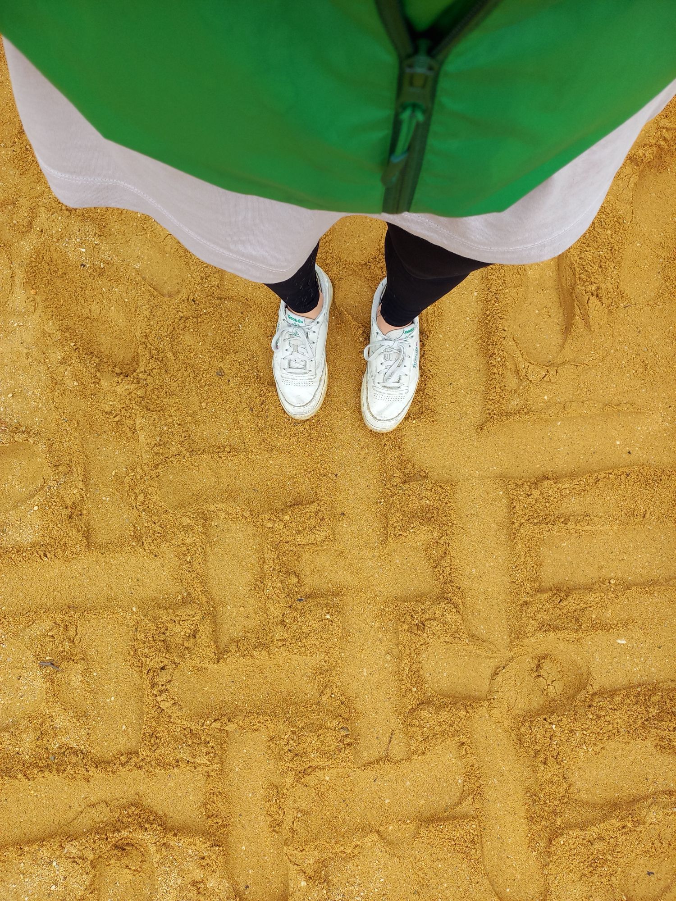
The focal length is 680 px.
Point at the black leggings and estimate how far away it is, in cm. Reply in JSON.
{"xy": [403, 273], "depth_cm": 89.4}
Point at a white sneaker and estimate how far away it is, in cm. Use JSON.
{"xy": [302, 356], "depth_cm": 113.0}
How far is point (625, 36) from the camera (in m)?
0.49
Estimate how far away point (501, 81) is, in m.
0.48
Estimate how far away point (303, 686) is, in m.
1.13
